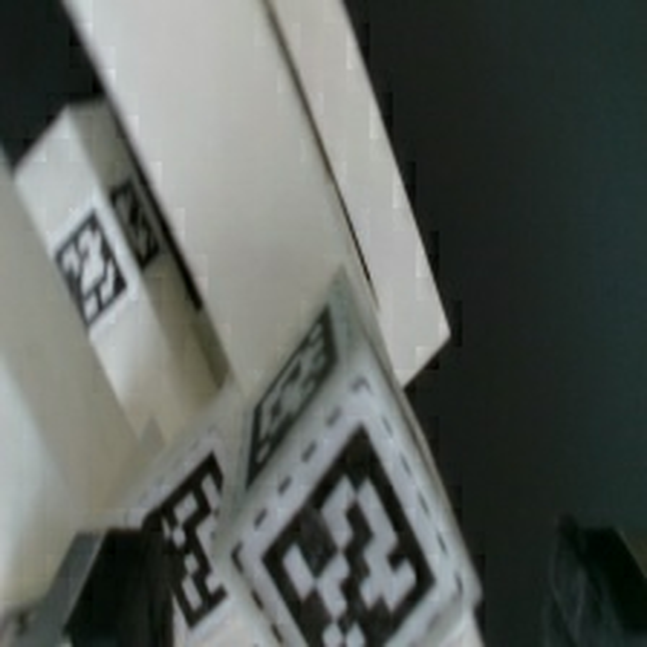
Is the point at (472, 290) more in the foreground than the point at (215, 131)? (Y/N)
N.
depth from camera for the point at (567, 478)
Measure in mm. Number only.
215
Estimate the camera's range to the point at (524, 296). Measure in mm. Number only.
201
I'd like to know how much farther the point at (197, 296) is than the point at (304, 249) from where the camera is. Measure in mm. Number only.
106
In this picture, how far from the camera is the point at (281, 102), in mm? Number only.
95
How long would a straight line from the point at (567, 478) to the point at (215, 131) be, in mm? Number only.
192
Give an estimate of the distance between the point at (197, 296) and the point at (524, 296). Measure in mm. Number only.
145
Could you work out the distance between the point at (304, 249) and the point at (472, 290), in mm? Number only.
121
